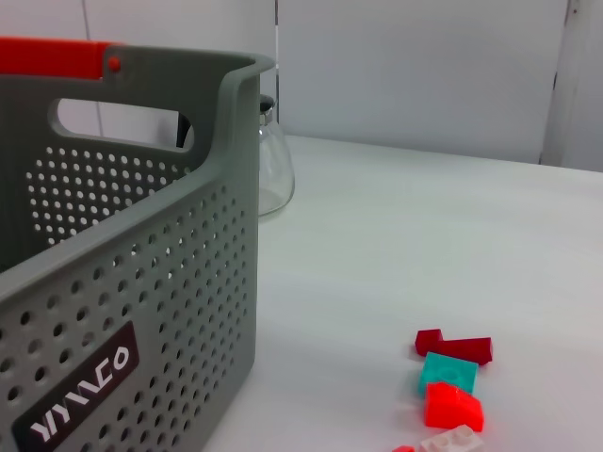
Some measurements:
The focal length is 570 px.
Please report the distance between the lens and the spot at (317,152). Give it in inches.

32.2 inches

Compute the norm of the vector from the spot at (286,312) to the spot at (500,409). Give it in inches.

6.5 inches

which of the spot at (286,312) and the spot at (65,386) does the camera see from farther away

the spot at (286,312)

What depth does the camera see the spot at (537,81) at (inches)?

30.2 inches

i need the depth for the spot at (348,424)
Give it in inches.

13.0 inches

